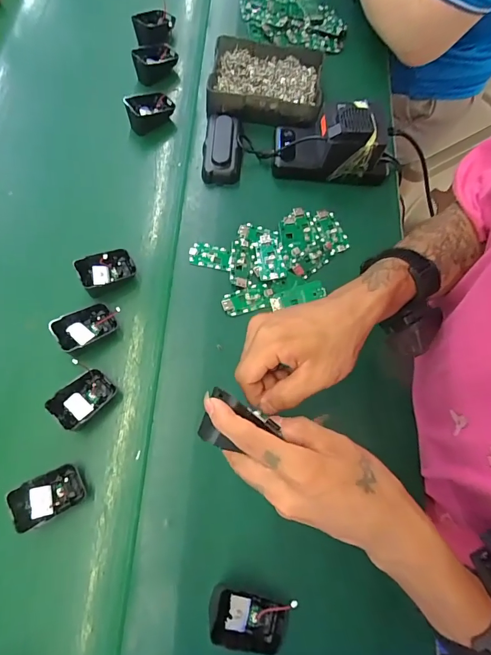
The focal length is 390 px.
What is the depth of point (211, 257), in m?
0.50
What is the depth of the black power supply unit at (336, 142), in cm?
52.2
